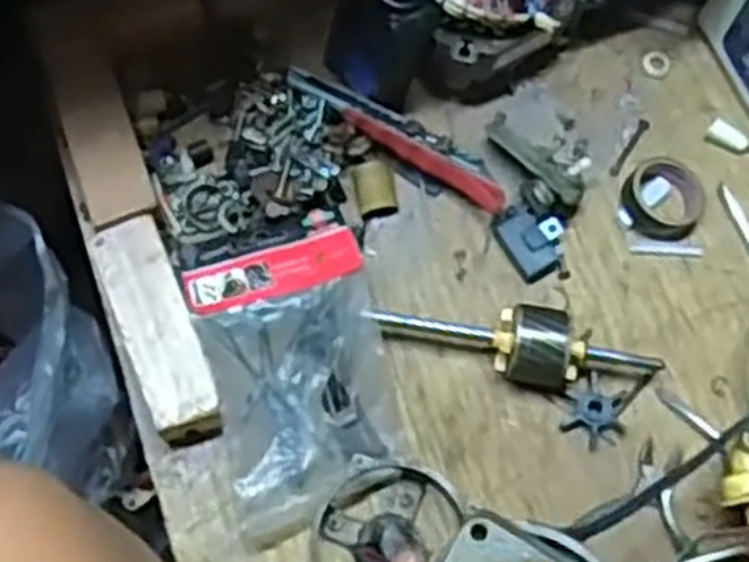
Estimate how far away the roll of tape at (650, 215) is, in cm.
62.7
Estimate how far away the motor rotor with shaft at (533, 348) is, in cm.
58.1
